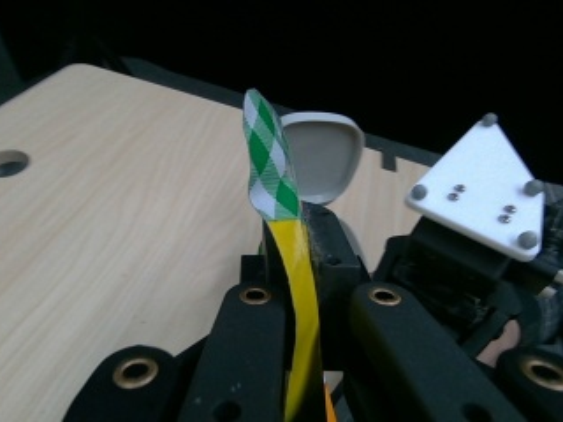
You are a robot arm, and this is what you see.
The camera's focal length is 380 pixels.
**Question:** depth from camera for pixel 298,150
**Answer:** About 27.6 cm from the camera.

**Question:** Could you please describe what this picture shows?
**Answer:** A close-up view along a black mechanical gripper with colourful tape, reaching over a pale wooden table towards a greyish-white rounded object against a dark background.

**Question:** Pixel 268,380 is how far from the camera?
**Answer:** 5.3 cm or so.

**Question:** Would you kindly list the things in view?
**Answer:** There is a black gripper with green-and-white checkered and yellow tape, a greyish-white rounded object, a white plate with grey knobs, and a light wooden table.

**Question:** Report the depth value at the point at 321,159.
**Answer:** The camera is 28.8 cm from the point at 321,159.

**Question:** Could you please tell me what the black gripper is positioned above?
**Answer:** A light wooden tabletop

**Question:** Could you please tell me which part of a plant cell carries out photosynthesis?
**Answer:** The chloroplast

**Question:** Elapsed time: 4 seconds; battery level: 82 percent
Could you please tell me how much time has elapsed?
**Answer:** 4 seconds

